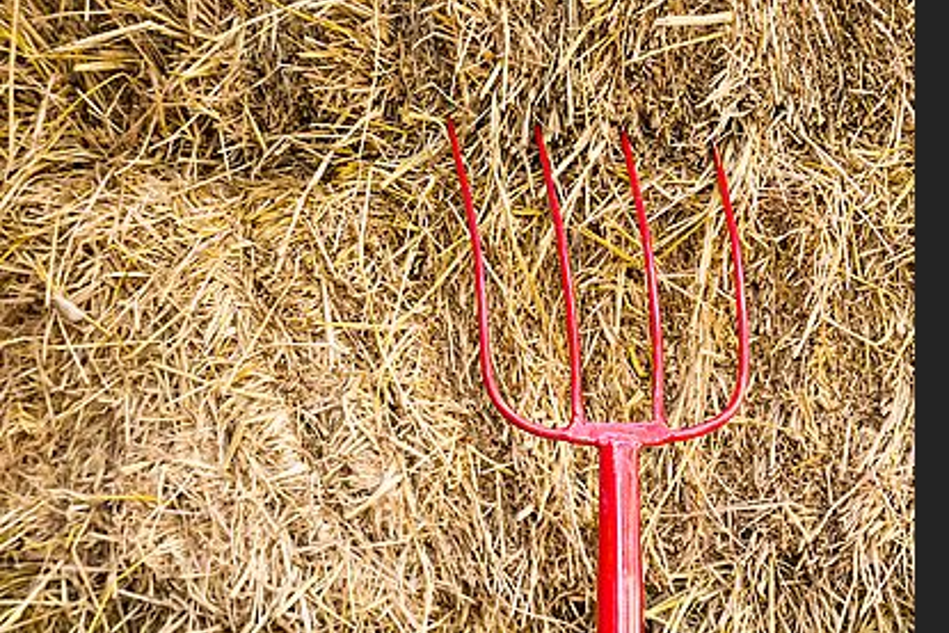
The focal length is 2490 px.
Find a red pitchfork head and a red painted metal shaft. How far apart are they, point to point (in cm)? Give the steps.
Red pitchfork head: pixel (570, 302), depth ≈ 199.3 cm
Red painted metal shaft: pixel (618, 611), depth ≈ 196.8 cm
Offset in the image plane ≈ 24.9 cm
Depth offset = 199.3 - 196.8 = 2.5 cm
Distance = √(offset in the image plane² + depth offset²) = √(24.9² + 2.5²) = 25.0 cm
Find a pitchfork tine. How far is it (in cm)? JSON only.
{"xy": [485, 305], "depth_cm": 203.5}
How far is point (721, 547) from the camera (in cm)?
208.0
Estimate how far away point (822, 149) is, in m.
2.086
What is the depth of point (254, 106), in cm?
206.4
